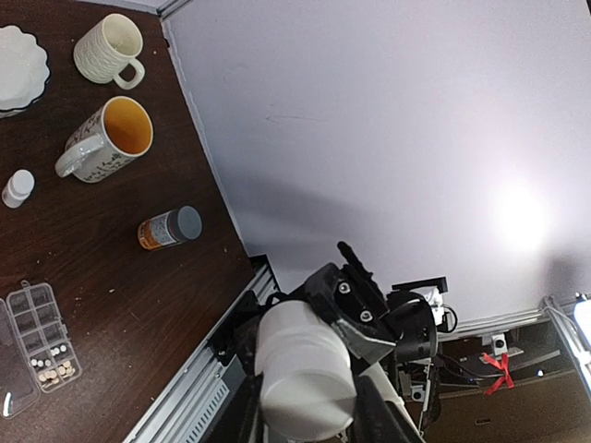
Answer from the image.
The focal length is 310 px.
Q: what depth is pixel (477, 159) at
Report lengths in centimeters. Just the number.
A: 57.8
Q: What's the distance between pixel (500, 424) and pixel (345, 57)? Report lengths in centimeters. Just the number.
A: 300.7
Q: Please tell me whether pixel (228, 295) or pixel (108, 177) is farther from the camera.
A: pixel (228, 295)
Q: Quick one: pixel (500, 424) or pixel (420, 390), which is farther out from the camera?
A: pixel (500, 424)
Q: From pixel (420, 390), how far is pixel (228, 295)? Report lengths in centimeters. Just the number.
A: 63.6
Q: What's the depth to pixel (177, 197)? Report lengths in centimeters. Just the number.
A: 57.4
Q: Camera distance of pixel (345, 57)? Report lengths in centimeters. Just the number.
A: 57.6
